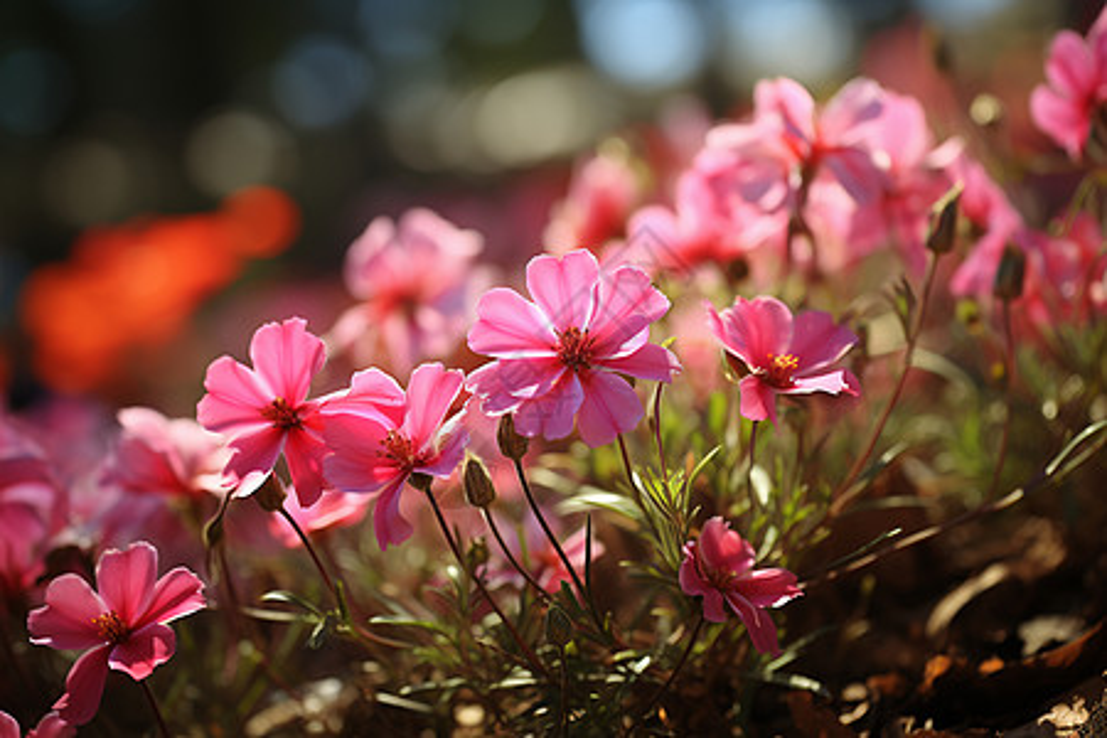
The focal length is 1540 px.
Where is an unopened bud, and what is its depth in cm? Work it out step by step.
Position in the image: (945, 222)
Edges: (936, 252), (955, 185)
Apparent size = √((955 − 936)² + (252 − 185)²) = 70 px
Actual size ≈ 1.0 cm
Depth = focal length × actual size ÷ apparent size = 1540 × 1.0 ÷ 70 = 22.0 cm
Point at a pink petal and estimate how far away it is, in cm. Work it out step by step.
Position in the image: (626, 311)
Edges: (603, 355), (643, 271)
Apparent size = √((643 − 603)² + (355 − 271)²) = 93 px
Actual size ≈ 1.3 cm
Depth = focal length × actual size ÷ apparent size = 1540 × 1.3 ÷ 93 = 21.5 cm
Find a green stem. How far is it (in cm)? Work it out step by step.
Position in the image: (894, 397)
Edges: (832, 515), (936, 254)
Apparent size = √((936 − 832)² + (515 − 254)²) = 281 px
Actual size ≈ 4.4 cm
Depth = focal length × actual size ÷ apparent size = 1540 × 4.4 ÷ 281 = 24.1 cm
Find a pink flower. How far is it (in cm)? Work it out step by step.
Position in the image: (569, 348)
Edges: (473, 392), (667, 301)
Apparent size = √((667 − 473)² + (392 − 301)²) = 214 px
Actual size ≈ 2.9 cm
Depth = focal length × actual size ÷ apparent size = 1540 × 2.9 ÷ 214 = 20.9 cm
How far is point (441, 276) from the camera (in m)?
0.29
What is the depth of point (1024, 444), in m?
0.28
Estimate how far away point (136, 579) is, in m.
0.21
